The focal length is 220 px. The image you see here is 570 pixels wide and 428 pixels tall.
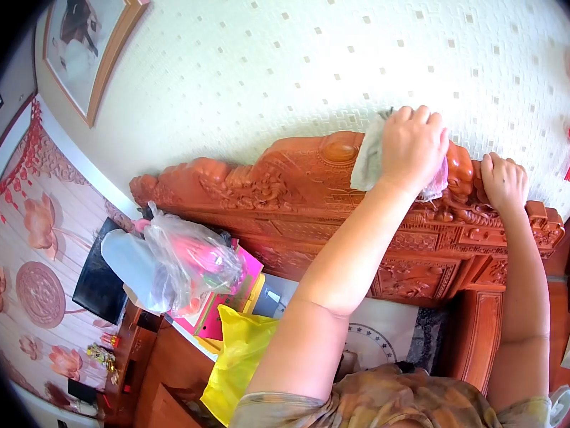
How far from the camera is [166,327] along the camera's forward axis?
5.584 ft

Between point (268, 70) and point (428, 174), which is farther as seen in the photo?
point (268, 70)

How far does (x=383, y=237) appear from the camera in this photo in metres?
0.24

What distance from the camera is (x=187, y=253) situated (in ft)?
2.39

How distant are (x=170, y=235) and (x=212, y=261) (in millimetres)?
228

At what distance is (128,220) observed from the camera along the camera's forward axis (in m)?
2.00

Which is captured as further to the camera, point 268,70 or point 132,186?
point 132,186

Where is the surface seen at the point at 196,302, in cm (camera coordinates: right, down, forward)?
(-32.4, 31.2, 69.4)

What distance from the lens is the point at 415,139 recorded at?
0.675 ft

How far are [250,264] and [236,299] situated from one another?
15.6cm

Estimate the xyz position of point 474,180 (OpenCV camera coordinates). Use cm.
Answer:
(28.3, -5.5, 23.5)

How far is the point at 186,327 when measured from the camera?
0.68 metres

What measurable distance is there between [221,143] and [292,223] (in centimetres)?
30.5

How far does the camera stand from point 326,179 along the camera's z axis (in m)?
0.37

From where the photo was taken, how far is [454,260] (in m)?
0.41

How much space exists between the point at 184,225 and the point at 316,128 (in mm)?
590

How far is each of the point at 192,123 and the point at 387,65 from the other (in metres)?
0.52

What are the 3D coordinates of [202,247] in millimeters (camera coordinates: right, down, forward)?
(-277, 108, 696)

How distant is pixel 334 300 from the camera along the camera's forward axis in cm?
24.0

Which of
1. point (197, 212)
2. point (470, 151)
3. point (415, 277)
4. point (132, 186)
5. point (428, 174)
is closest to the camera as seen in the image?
point (428, 174)

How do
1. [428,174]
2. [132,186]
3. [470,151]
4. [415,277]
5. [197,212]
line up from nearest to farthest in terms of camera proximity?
1. [428,174]
2. [470,151]
3. [415,277]
4. [197,212]
5. [132,186]

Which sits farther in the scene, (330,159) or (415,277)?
(415,277)

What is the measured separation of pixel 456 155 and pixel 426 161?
94 mm
